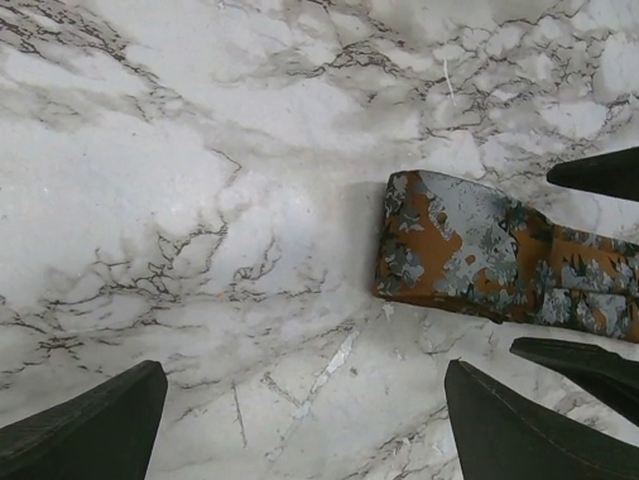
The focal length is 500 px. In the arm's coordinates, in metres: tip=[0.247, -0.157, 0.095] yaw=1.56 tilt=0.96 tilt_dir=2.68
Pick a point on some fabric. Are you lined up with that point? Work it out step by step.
Fabric: pixel (465, 249)
Where the gripper would land if it went straight down: (214, 345)
Gap right in the picture ≈ 0.104 m
Gap up in the picture ≈ 0.043 m
Picture right, in the arm's axes = (cos(yaw), sin(yaw)) = (cos(1.56), sin(1.56)) = (0.011, 1.000)
Picture up, in the arm's axes = (-sin(yaw), cos(yaw)) = (-1.000, 0.011)
Move = gap right * picture right + gap up * picture up = 0.104 * (0.011, 1.000) + 0.043 * (-1.000, 0.011) = (-0.042, 0.104) m
New position = tip + move = (0.247, -0.157) + (-0.042, 0.104) = (0.205, -0.053) m
Distance to move = sqrt((-0.042)^2 + 0.104^2) = 0.112 m
Lined up (within 0.02 m)? 0.112 >= 0.02, so no
